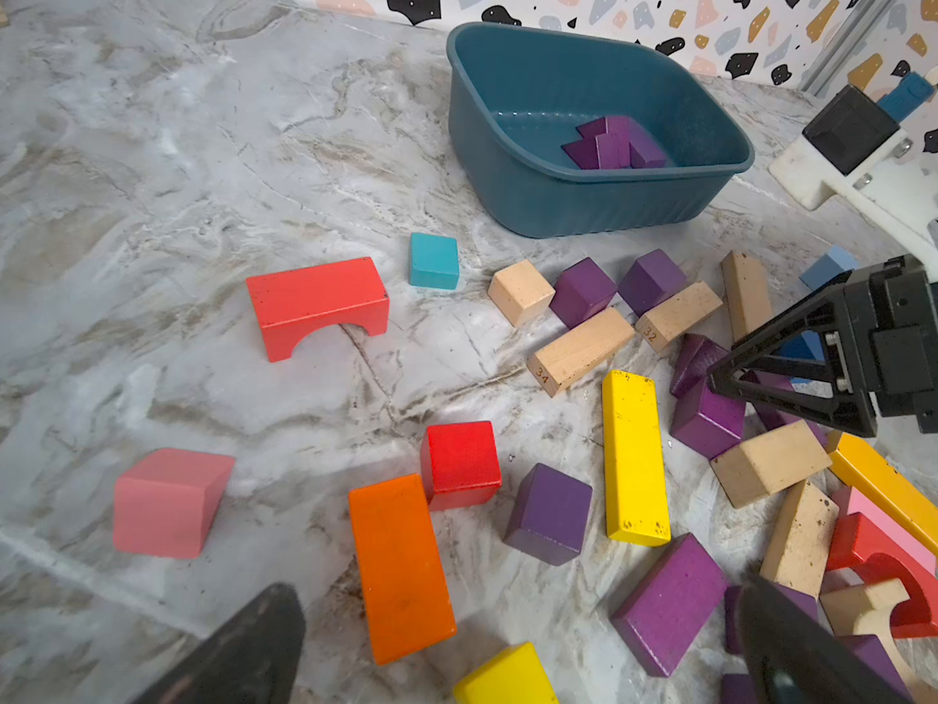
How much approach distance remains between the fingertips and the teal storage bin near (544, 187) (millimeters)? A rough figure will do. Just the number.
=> 225
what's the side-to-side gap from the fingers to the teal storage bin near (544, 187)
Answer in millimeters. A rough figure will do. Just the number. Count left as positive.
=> -14
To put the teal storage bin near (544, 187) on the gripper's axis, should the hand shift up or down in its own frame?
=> up
